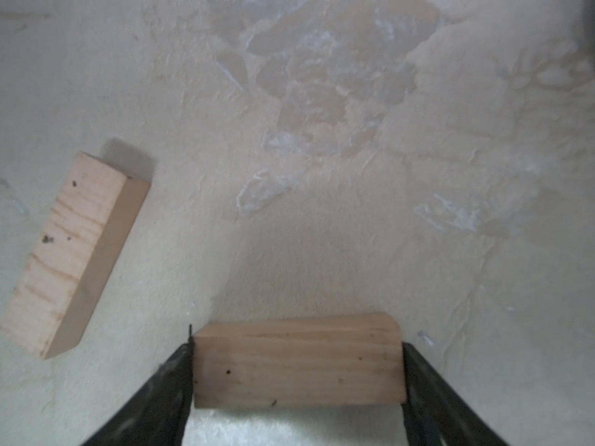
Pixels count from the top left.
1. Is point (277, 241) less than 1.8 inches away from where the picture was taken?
nope
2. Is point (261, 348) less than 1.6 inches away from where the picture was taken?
nope
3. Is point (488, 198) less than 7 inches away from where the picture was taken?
yep
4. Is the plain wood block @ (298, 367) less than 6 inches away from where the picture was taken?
yep
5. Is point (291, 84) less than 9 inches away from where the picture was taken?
yep
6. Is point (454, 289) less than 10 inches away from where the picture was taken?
yep
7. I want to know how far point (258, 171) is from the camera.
4.3 inches
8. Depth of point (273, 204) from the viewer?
4.2 inches
